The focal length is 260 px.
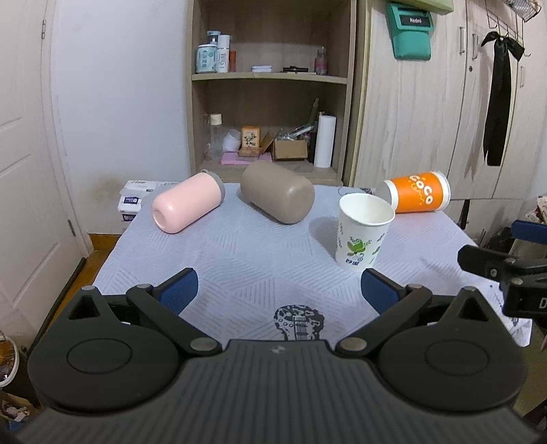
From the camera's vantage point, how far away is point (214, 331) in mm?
208

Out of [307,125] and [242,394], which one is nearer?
[242,394]

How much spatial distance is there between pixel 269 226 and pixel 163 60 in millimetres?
936

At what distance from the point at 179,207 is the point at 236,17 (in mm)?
838

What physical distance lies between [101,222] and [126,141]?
0.538 m

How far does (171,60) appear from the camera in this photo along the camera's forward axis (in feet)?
2.816

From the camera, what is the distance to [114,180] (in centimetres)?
109.5

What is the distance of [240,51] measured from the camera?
82.2cm

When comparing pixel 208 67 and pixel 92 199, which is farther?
pixel 92 199

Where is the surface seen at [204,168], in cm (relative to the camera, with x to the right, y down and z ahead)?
(-24.2, -13.4, 80.9)

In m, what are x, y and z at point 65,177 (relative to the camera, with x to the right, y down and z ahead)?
(-1.139, -0.168, 0.994)

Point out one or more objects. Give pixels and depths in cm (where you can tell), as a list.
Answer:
- pale quilted cloth [246,260]: 30.2 cm
- taupe cup [278,191]: 35.0 cm
- wardrobe [427,120]: 65.6 cm
- pink cup [187,206]: 33.4 cm
- white door [21,154]

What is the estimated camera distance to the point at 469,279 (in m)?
0.269

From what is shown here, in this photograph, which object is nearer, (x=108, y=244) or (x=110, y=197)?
(x=110, y=197)

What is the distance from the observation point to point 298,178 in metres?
0.356

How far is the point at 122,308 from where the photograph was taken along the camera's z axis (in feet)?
0.263

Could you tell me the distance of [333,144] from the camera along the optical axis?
0.824 metres

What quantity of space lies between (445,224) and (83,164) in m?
1.495
